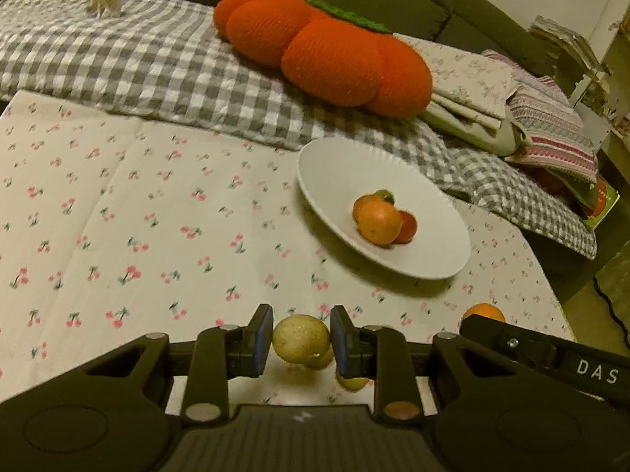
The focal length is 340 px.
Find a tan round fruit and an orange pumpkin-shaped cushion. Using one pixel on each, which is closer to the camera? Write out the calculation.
Tan round fruit: at (300, 339), depth ≈ 14.4 cm
Orange pumpkin-shaped cushion: at (345, 65), depth ≈ 37.1 cm
Compare the depths: 14.4 < 37.1
Answer: tan round fruit
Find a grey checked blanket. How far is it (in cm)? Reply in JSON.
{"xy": [153, 62], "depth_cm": 34.5}
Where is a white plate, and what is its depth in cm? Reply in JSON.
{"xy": [337, 169], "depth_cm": 38.6}
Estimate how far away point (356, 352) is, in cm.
10.6
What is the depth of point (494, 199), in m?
0.512
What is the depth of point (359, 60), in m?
0.377
